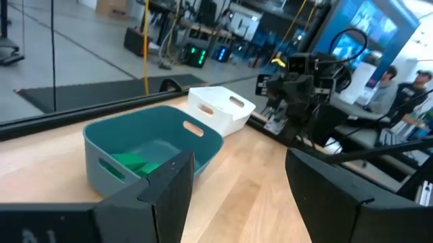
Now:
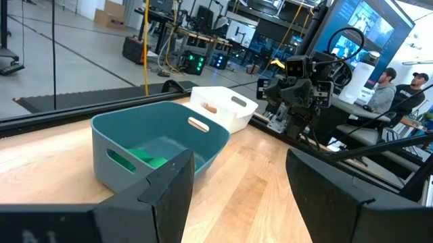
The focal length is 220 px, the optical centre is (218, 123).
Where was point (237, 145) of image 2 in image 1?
[233, 147]
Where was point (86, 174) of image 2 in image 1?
[80, 180]
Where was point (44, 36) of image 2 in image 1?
[44, 26]
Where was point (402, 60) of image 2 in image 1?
[407, 57]
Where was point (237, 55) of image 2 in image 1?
[239, 48]
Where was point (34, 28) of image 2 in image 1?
[35, 17]
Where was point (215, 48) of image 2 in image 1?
[217, 41]
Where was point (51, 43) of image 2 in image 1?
[50, 32]
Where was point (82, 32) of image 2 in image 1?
[83, 22]
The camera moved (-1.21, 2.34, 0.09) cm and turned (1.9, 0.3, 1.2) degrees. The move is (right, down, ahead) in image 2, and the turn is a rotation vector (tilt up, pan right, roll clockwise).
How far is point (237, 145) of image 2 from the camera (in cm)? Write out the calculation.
Same point in image 1: (233, 147)
Lens distortion: small
With the camera's turn undone = (233, 147) rotated by (-1.9, -0.3, -1.2) degrees = (232, 154)
Disparity in y = 154 − 145 = 9 px, too small to triangulate
Estimated depth ≈ 55.1 cm
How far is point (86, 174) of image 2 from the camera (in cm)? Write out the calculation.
Same point in image 1: (80, 180)
Lens distortion: small
With the camera's turn undone = (80, 180) rotated by (-1.9, -0.3, -1.2) degrees = (78, 191)
Disparity in y = 191 − 174 = 17 px
Pixels from centre = 191 − 123 = 68 px
Depth = (focal length × move down − pixels from centre × move ahead) ÷ disparity = (220 × 2.34 − 68 × 0.09) ÷ 17 = (514.8 − 6.12) ÷ 17 = 508.68 ÷ 17 = 29.9 cm
